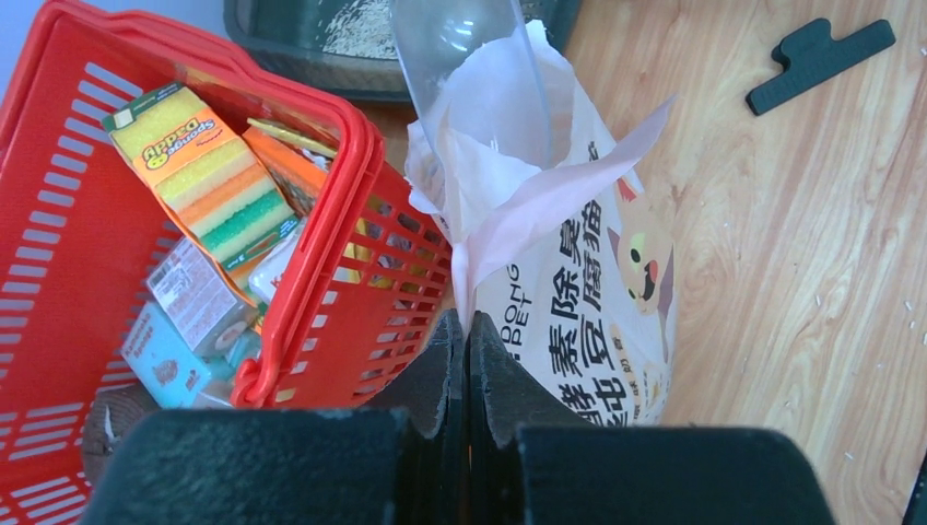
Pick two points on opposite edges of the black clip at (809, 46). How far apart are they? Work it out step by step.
Physical size ≈ 4.3 cm
Edge pixels: (800, 29), (826, 79)
Size in the image = √((826 - 800)² + (79 - 29)²) = 56 px
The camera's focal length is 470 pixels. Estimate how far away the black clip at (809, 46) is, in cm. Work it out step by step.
Distance from the camera = focal length × physical size / size in the image = 470 × 4.3 / 56 = 36.1 cm
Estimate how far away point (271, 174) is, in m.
0.378
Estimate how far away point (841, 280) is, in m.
0.346
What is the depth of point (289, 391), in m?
0.280
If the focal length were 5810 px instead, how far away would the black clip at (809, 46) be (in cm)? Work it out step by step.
Distance from the camera = focal length × physical size / size in the image = 5810 × 4.3 / 56 = 446.1 cm
